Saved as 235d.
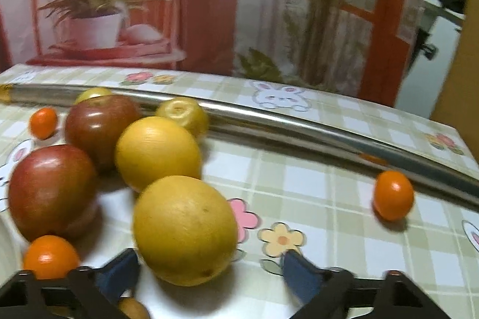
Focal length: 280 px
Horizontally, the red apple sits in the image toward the left.
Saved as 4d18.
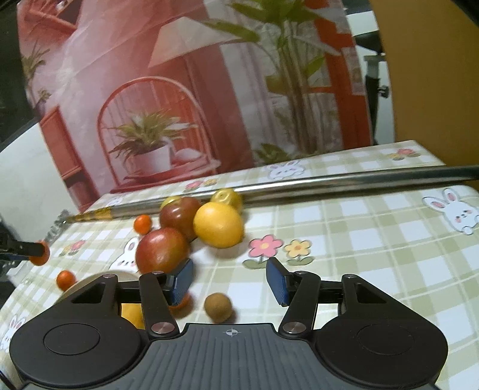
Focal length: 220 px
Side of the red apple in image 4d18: left.
